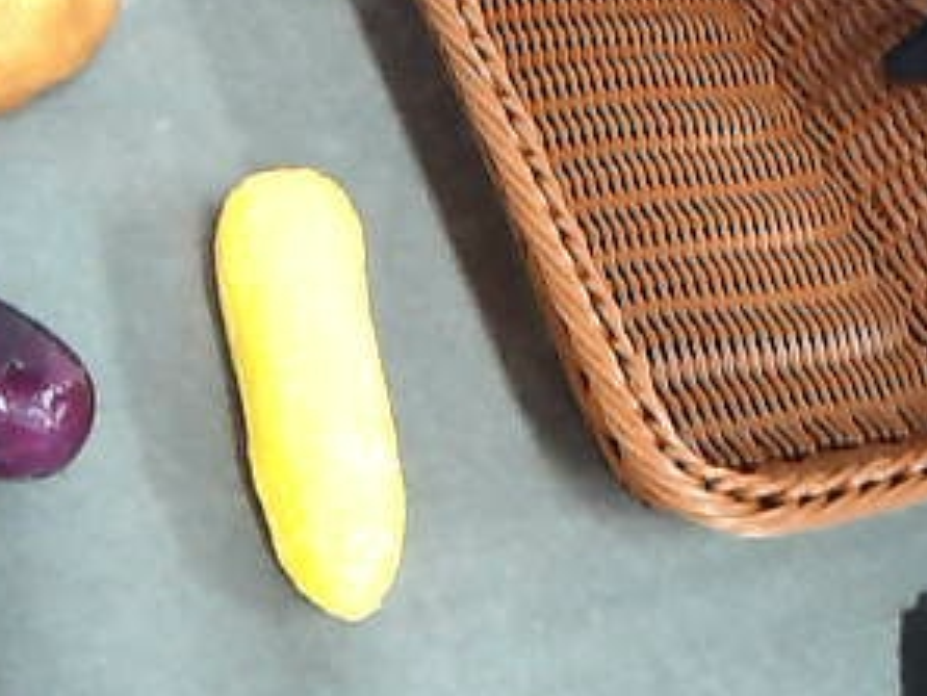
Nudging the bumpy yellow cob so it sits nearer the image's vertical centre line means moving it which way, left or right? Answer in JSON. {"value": "right"}
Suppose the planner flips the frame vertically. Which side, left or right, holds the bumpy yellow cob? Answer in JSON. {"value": "left"}
